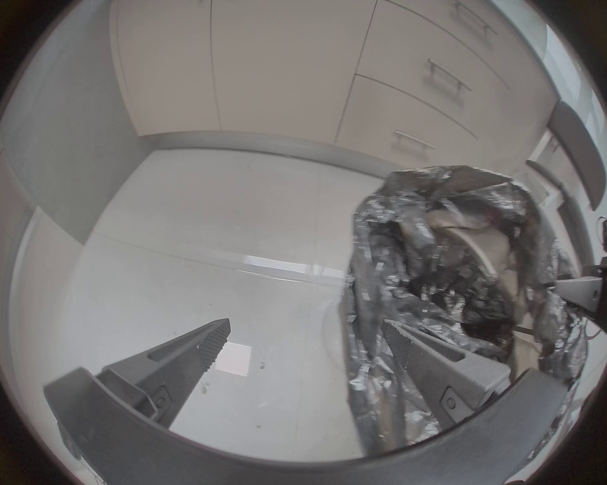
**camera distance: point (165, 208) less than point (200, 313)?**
no

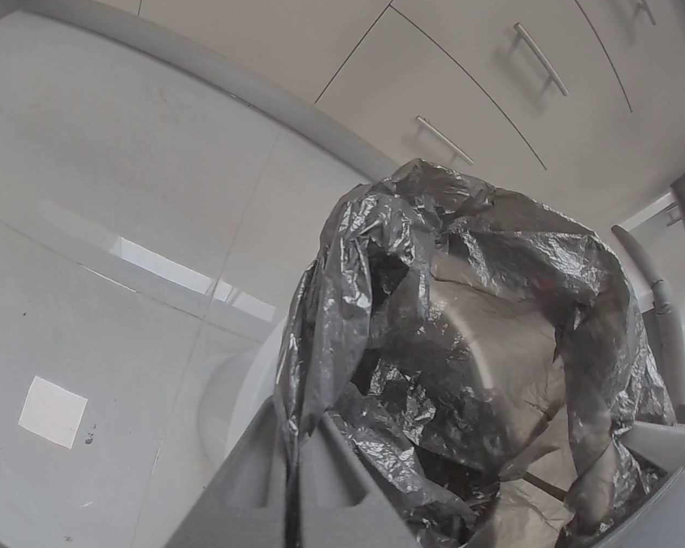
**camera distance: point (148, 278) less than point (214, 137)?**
yes

